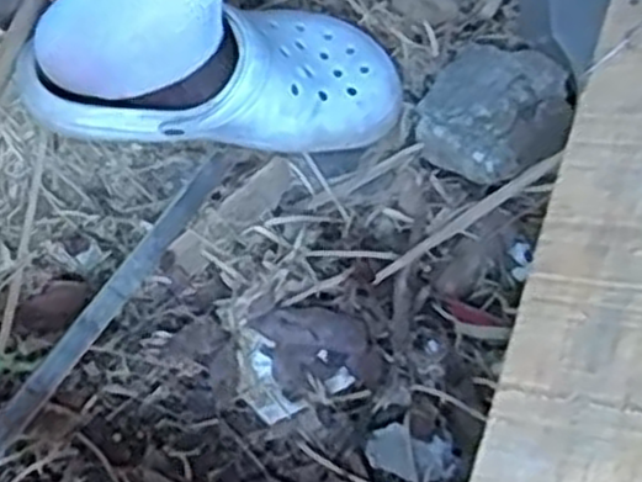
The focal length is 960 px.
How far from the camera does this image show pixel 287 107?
2.171 ft

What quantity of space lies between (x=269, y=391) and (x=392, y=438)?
8.3cm

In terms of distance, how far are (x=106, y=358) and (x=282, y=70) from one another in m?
0.228

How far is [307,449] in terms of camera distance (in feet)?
2.019

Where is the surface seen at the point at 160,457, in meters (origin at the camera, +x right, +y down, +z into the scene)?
(-0.099, 0.131, 0.595)

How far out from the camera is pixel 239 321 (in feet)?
2.097

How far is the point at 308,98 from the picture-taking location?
0.669m

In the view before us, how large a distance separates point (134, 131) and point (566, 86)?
1.013ft

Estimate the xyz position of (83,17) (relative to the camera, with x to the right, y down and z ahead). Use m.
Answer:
(-0.154, -0.144, 0.597)

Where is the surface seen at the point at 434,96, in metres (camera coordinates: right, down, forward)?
(0.084, -0.108, 0.717)

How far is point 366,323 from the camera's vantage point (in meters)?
0.627

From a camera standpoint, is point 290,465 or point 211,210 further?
point 211,210

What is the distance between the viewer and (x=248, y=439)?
0.615 meters

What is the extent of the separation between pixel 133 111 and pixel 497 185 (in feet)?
0.859

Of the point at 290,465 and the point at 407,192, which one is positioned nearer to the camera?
the point at 290,465

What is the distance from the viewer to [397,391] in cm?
61.6

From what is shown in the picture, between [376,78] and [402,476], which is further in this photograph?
[376,78]

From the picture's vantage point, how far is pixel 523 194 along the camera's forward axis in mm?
704

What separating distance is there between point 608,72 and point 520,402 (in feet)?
0.481

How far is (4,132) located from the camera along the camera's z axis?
672 mm

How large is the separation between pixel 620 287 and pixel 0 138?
1.574ft
